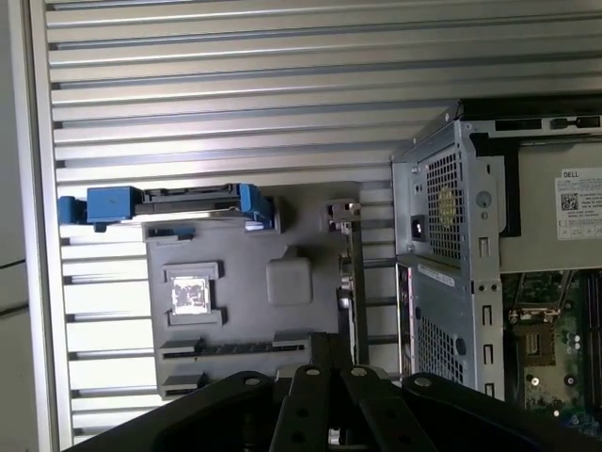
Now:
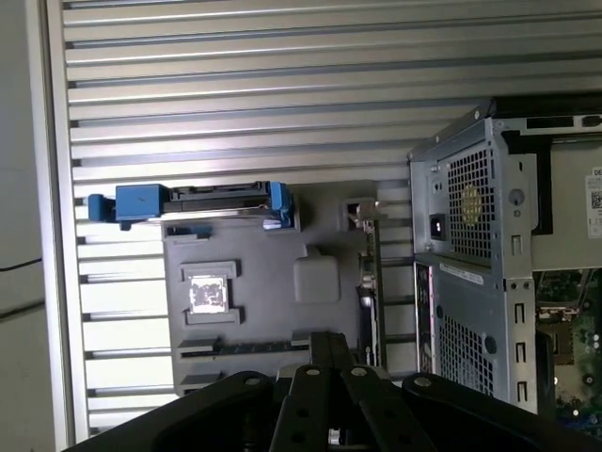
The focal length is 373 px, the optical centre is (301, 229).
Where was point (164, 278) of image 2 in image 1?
[147, 279]
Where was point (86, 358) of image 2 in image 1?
[69, 359]
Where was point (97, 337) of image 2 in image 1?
[81, 338]
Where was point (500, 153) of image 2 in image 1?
[468, 156]
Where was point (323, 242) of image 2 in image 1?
[305, 243]
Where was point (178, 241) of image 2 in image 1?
[160, 242]
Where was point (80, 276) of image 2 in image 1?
[64, 277]
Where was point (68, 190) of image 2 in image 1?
[51, 192]
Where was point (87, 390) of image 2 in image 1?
[71, 391]
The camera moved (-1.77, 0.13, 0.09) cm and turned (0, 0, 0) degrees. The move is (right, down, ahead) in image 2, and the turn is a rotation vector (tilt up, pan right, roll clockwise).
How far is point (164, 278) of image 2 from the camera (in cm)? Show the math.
Match in image 1: (147, 279)
Lens distortion: small
Without the rotation = (147, 279) rotated by (0, 0, 0) degrees = (147, 279)
Parallax in x = 147 - 164 = -17 px
Pixels from centre = 147 - 301 = -154 px
Depth = (focal length * move right - pixels from centre * move ahead) / parallax = (373 * (-1.77) - (-154) * 0.09) / (-17) = (-660.21 - (-13.86)) / (-17) = -646.35 / (-17) = 38.0 cm
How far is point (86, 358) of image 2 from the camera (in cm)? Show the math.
Match in image 1: (69, 359)
Lens distortion: small
Without the rotation = (69, 359) rotated by (0, 0, 0) degrees = (69, 359)
Parallax in x = 69 - 86 = -17 px
Pixels from centre = 69 - 301 = -232 px
Depth = (focal length * move right - pixels from centre * move ahead) / parallax = (373 * (-1.77) - (-232) * 0.09) / (-17) = (-660.21 - (-20.88)) / (-17) = -639.33 / (-17) = 37.6 cm
